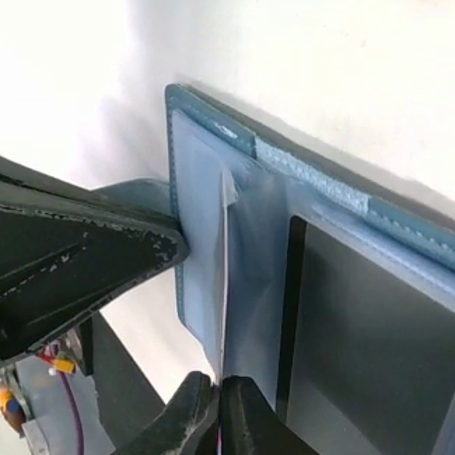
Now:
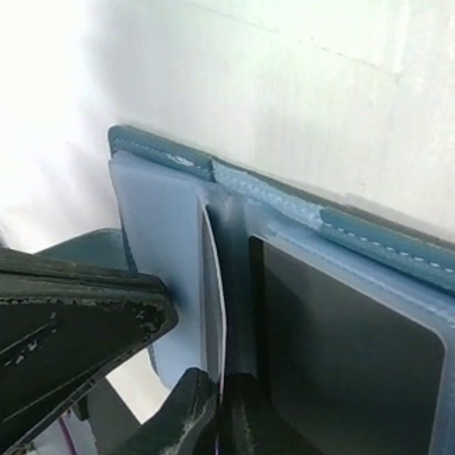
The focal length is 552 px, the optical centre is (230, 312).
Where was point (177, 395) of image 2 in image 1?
on the gripper
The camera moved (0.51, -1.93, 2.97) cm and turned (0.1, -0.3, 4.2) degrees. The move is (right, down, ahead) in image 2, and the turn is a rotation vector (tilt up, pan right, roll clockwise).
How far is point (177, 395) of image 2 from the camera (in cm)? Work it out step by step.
Same point in image 1: it moves with the camera, so can't triangulate
Depth ~ 11.5 cm
